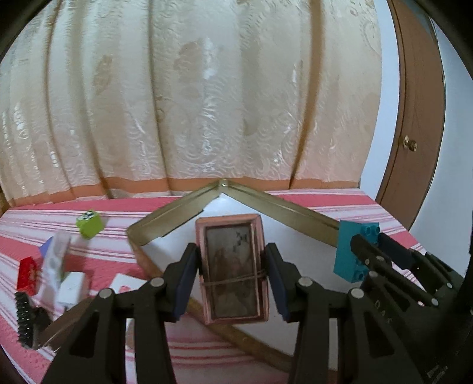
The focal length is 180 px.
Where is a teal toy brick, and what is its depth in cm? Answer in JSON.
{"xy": [347, 251], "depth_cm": 15.7}
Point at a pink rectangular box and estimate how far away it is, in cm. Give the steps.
Pixel: (232, 267)
Opposite edges: (202, 272), (261, 267)
Apparent size = √((261 − 202)² + (272 − 267)²) = 59 px
Actual size ≈ 3.6 cm
Depth = focal length × actual size ÷ apparent size = 180 × 3.6 ÷ 59 = 11.0 cm
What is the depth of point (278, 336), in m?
0.139
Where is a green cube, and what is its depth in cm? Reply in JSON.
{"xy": [89, 224], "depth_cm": 22.6}
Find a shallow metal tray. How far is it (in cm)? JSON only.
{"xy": [260, 201], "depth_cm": 29.9}
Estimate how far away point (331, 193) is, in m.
0.415
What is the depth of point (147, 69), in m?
0.220
